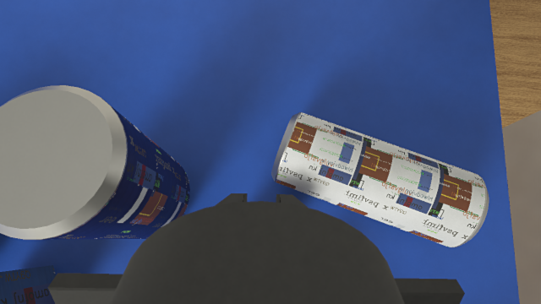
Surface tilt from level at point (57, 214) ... 0°
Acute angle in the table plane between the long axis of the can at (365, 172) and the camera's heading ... 71°
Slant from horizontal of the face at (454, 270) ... 0°
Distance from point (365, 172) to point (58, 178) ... 6 inches
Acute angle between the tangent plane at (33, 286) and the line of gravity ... 0°
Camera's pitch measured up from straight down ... 15°
